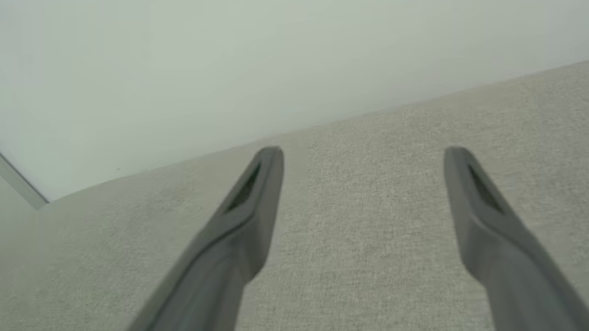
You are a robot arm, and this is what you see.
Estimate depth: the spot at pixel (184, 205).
48 cm

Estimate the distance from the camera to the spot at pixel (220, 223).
9 cm

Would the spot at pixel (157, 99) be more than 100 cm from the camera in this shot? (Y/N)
N

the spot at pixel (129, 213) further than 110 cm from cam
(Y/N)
N

